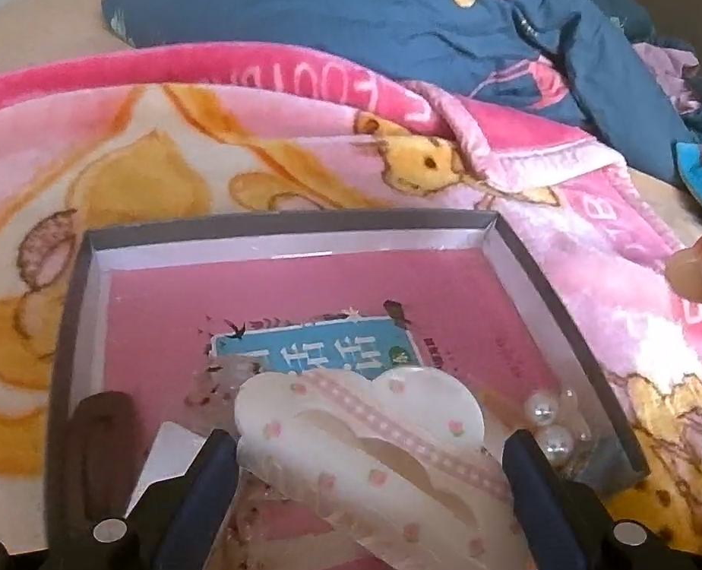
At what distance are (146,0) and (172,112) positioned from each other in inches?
12.83

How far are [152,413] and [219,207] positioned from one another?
0.181 m

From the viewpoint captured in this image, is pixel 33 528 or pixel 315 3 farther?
pixel 315 3

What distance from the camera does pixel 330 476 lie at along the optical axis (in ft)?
0.307

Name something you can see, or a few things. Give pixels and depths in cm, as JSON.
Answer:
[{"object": "grey tray", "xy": [64, 372], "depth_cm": 20.6}]

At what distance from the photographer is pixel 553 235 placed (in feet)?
1.274

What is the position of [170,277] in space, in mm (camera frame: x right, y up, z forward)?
(-120, 6, 296)

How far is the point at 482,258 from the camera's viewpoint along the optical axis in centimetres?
36.5

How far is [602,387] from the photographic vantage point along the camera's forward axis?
0.254 meters

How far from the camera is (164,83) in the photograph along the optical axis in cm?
41.8

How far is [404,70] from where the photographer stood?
47.8 cm

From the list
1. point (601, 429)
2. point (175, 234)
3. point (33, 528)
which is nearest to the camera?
point (33, 528)

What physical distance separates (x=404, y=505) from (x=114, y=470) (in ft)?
0.505

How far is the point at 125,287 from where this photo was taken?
11.19 inches

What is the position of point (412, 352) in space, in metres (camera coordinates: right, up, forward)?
(0.038, -0.041, 0.285)

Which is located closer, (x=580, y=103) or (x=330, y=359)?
(x=330, y=359)

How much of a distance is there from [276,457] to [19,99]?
21.39 inches

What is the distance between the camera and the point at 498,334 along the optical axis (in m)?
0.312
